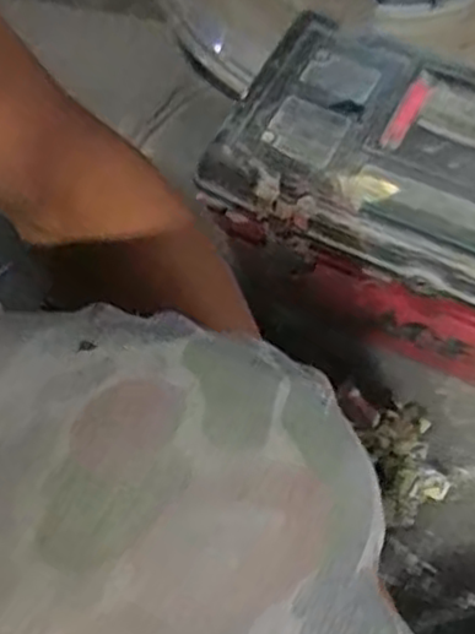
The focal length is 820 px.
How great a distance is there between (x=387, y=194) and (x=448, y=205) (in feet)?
0.16

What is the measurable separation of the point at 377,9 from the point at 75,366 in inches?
36.13

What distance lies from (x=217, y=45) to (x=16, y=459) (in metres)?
0.77

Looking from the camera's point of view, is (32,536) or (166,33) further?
(166,33)

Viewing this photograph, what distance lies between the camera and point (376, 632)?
209 mm

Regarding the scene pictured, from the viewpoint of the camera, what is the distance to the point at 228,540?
0.598ft

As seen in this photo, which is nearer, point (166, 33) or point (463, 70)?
point (463, 70)

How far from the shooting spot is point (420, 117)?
700mm

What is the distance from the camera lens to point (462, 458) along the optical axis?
73.7 centimetres

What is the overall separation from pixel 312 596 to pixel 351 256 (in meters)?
0.49

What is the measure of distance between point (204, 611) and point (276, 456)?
3.9 centimetres

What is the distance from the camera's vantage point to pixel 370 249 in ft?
2.13

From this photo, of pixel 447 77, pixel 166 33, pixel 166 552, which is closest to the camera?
pixel 166 552

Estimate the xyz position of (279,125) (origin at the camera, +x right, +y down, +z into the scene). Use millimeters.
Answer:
(35, -154, 684)

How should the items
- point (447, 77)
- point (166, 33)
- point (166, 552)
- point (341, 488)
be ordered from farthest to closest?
1. point (166, 33)
2. point (447, 77)
3. point (341, 488)
4. point (166, 552)

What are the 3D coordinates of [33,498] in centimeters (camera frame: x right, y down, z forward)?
(-4.5, 4.1, 18.5)

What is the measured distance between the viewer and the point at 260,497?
0.19 meters

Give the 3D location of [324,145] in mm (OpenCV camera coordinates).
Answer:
(71, -137, 671)

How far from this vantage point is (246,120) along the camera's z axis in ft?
2.27

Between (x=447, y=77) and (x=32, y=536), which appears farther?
(x=447, y=77)

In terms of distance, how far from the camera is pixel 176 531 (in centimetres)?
18.0

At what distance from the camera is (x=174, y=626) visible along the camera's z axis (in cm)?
17.6

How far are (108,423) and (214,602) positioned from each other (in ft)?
0.15
